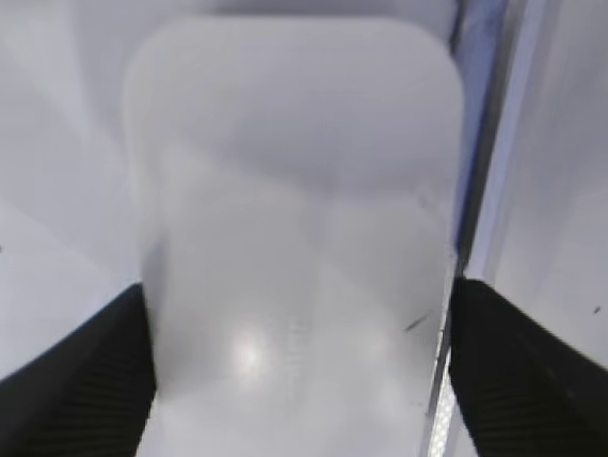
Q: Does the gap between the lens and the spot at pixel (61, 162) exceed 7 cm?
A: Yes
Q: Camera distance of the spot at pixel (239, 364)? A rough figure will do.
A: 11 cm
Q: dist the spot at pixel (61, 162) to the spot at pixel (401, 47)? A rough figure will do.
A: 8 cm
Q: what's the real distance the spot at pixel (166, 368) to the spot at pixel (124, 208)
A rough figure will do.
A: 4 cm
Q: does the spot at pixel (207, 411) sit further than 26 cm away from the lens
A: No
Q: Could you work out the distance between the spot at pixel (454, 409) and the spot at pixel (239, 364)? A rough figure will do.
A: 9 cm
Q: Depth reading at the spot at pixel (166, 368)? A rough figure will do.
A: 11 cm
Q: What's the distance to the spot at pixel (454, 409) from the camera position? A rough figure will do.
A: 17 cm
